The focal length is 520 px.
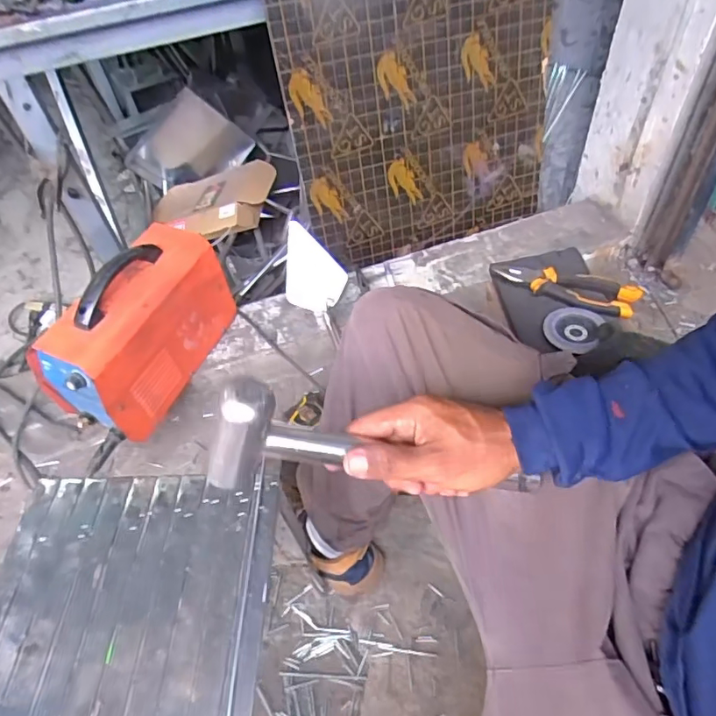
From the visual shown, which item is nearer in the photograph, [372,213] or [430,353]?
[430,353]

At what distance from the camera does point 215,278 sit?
0.952 m

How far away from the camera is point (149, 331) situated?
32.48 inches

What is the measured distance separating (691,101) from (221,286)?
0.893 metres

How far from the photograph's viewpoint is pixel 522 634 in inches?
14.94

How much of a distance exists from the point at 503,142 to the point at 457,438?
0.978m

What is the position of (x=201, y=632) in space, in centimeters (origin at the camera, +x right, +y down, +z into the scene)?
(-13.1, 22.9, 43.4)

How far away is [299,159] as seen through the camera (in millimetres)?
1022

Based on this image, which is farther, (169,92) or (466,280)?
(169,92)

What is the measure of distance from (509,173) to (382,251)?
1.118ft

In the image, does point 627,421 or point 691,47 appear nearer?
point 627,421

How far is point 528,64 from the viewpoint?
3.460ft

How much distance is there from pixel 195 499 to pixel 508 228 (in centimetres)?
91.9

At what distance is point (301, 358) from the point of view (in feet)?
3.476

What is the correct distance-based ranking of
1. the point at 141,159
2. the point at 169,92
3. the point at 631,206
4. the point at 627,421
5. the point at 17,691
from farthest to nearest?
1. the point at 169,92
2. the point at 141,159
3. the point at 631,206
4. the point at 17,691
5. the point at 627,421

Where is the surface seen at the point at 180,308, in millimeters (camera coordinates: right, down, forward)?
(-301, -84, 882)

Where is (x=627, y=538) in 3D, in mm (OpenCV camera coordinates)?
(206, 138, 398)

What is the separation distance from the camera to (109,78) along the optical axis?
5.919 ft

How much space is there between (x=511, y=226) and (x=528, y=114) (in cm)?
23.9

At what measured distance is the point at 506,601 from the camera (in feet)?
1.309

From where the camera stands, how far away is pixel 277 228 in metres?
1.760

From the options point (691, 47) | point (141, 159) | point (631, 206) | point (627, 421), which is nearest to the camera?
point (627, 421)

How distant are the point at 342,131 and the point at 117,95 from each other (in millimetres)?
1283
